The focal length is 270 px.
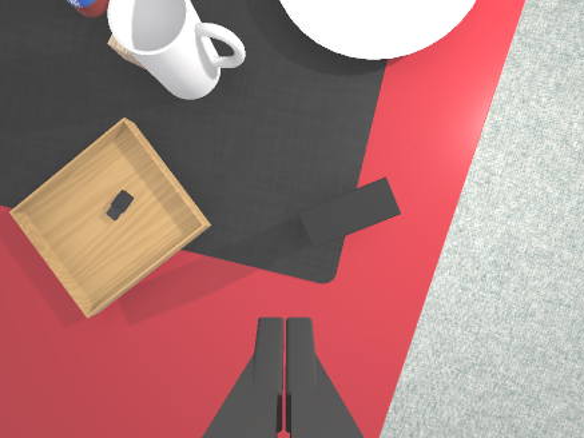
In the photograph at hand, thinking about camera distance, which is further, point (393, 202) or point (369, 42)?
point (369, 42)

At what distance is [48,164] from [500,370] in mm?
1247

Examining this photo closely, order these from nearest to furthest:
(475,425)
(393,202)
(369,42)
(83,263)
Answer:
(393,202)
(369,42)
(83,263)
(475,425)

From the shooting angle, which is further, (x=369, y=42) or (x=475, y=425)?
(x=475, y=425)

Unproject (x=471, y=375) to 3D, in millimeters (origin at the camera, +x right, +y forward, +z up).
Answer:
(586, 887, -516)

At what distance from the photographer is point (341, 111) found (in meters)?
0.295

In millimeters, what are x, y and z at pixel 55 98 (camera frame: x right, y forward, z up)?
(-270, 308, 137)

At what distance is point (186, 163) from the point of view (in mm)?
302

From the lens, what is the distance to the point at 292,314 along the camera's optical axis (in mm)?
297

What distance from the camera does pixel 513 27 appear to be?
28.9cm

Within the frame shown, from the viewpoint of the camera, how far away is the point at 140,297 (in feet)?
0.999

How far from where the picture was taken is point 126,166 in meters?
0.301

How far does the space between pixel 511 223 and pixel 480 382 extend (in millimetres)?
528

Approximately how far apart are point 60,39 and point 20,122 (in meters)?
0.105

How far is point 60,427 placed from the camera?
1.010 feet

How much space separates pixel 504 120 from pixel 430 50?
0.811 meters

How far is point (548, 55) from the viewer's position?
2.897ft
